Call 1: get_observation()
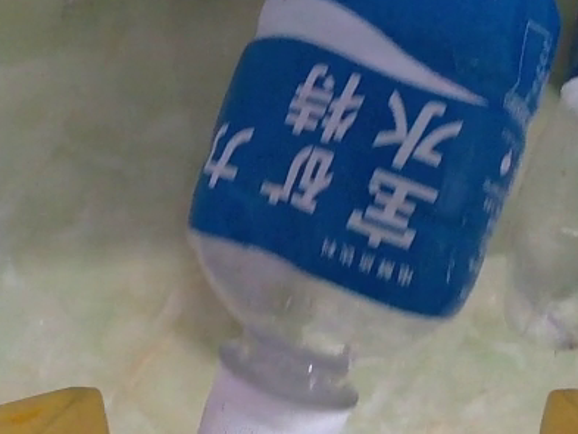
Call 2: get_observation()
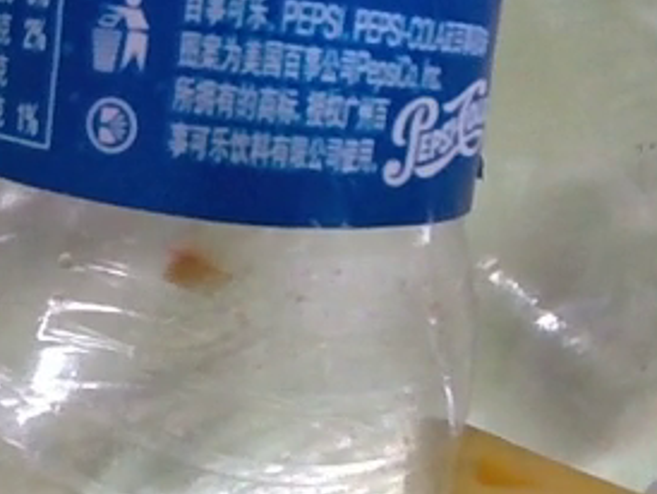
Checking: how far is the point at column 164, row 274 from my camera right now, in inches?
approx. 2.9 inches
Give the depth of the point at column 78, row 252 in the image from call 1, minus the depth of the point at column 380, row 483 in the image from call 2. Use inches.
2.8 inches
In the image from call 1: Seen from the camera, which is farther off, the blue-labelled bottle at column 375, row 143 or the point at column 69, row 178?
the point at column 69, row 178
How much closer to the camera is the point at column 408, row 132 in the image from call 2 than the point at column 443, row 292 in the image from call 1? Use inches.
1.3 inches
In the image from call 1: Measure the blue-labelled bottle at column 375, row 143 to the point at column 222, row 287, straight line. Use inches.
approx. 1.7 inches
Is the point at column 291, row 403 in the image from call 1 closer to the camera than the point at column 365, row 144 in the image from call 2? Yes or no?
no
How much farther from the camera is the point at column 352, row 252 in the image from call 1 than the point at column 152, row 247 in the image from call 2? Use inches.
1.0 inches
